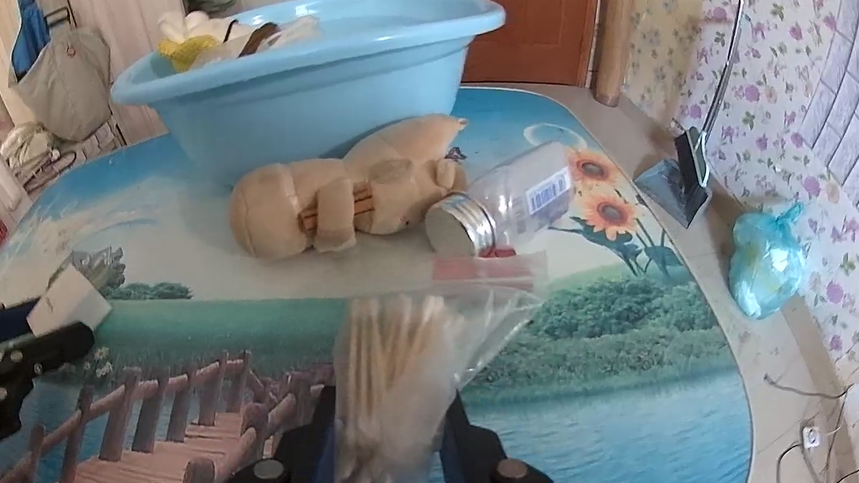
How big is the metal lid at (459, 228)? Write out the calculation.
True size ≈ 2.6 cm
Edge pixels: (459, 193), (459, 255)
Size in pixels = 255 − 193 = 62 px
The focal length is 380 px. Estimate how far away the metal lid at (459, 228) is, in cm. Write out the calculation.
Distance from the camera = focal length × true size ÷ size in pixels = 380 × 2.6 ÷ 62 = 15.9 cm
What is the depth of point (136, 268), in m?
0.191
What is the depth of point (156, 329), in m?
0.161
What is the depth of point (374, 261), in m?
0.177
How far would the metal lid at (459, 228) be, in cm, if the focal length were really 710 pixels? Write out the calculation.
Distance from the camera = focal length × true size ÷ size in pixels = 710 × 2.6 ÷ 62 = 29.8 cm
